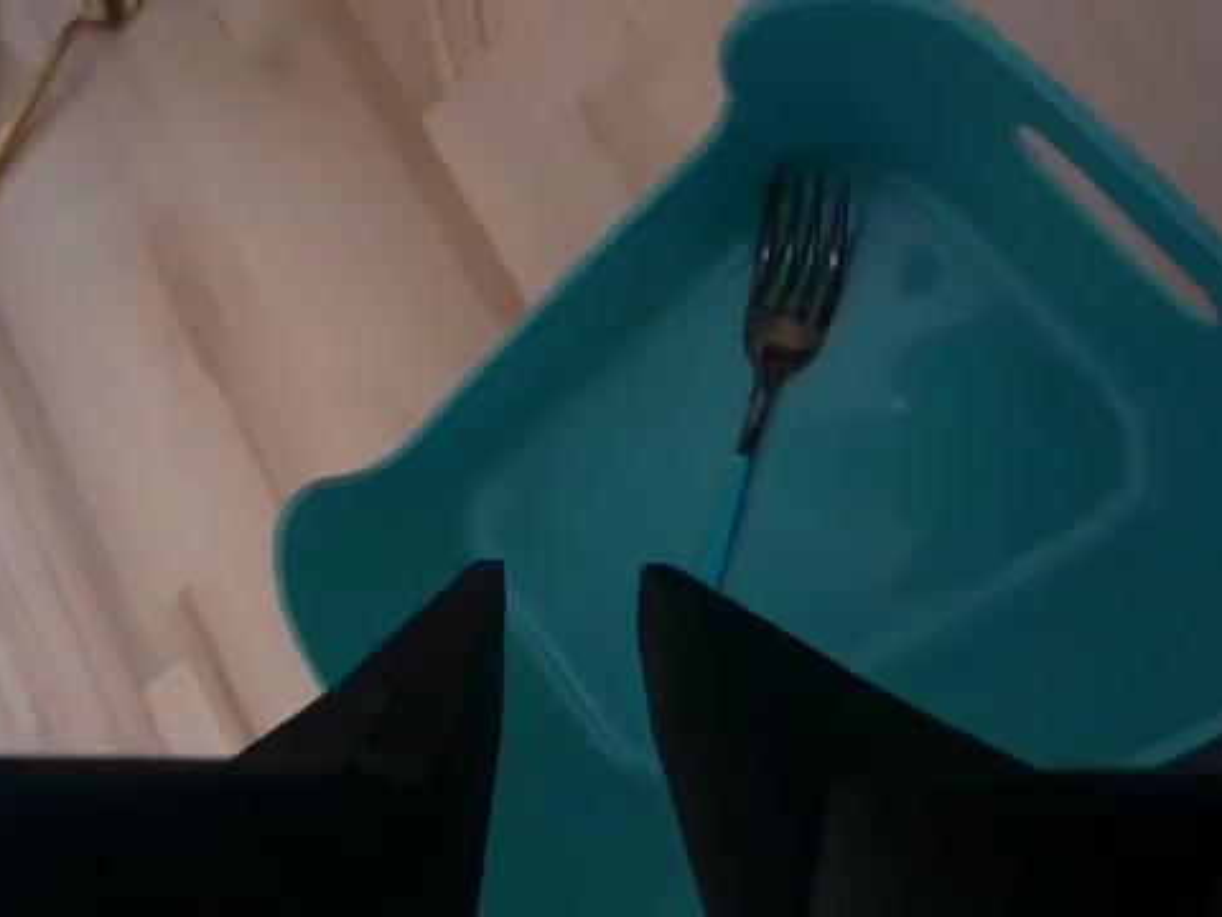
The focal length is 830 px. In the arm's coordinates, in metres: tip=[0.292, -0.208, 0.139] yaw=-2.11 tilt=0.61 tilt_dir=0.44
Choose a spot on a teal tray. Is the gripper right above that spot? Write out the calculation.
Teal tray: at (1014, 179)
Going straight down, the gripper lands at: (801, 525)
Offset right in the picture ≈ 0.050 m
Offset up in the picture ≈ 0.078 m
Picture right, in the arm's axes = (cos(yaw), sin(yaw)) = (cos(-2.11), sin(-2.11)) = (-0.513, -0.858)
Picture up, in the arm's axes = (-sin(yaw), cos(yaw)) = (0.858, -0.513)
Move = offset right × picture right + offset up × picture up = 0.050 × (-0.513, -0.858) + 0.078 × (0.858, -0.513) = (0.041, -0.083) m
Goal = tip + move = (0.292, -0.208) + (0.041, -0.083) = (0.333, -0.291) m
Distance to move = √(0.041² + (-0.083)²) = 0.093 m
Lined up (within 0.02 m)? 0.093 ≥ 0.02, so no
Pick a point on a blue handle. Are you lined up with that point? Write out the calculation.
Blue handle: at (729, 510)
Going straight down, the gripper lands at: (801, 525)
Offset right in the picture ≈ -0.020 m
Offset up in the picture ≈ 0.003 m
Picture right, in the arm's axes = (cos(yaw), sin(yaw)) = (cos(-2.11), sin(-2.11)) = (-0.513, -0.858)
Picture up, in the arm's axes = (-sin(yaw), cos(yaw)) = (0.858, -0.513)
Move = offset right × picture right + offset up × picture up = -0.020 × (-0.513, -0.858) + 0.003 × (0.858, -0.513) = (0.013, 0.016) m
Goal = tip + move = (0.292, -0.208) + (0.013, 0.016) = (0.305, -0.192) m
Distance to move = √(0.013² + 0.016²) = 0.021 m
Lined up (within 0.02 m)? 0.021 ≥ 0.02, so no
